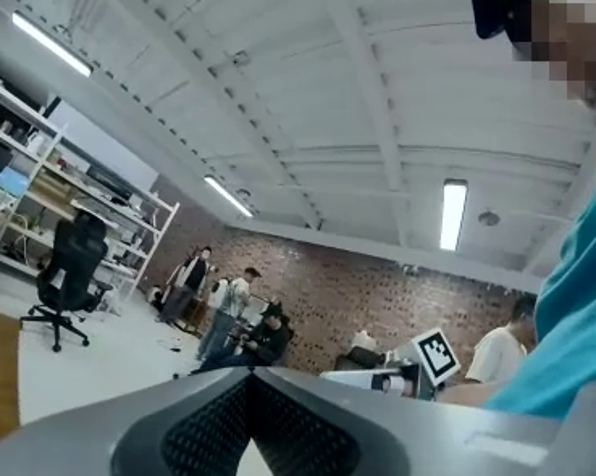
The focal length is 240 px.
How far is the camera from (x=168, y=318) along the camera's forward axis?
3345mm

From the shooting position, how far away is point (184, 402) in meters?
0.063

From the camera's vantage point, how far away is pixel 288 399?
0.257ft

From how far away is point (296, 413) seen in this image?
0.243 ft

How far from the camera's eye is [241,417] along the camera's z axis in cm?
8.5

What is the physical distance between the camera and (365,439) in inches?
2.19
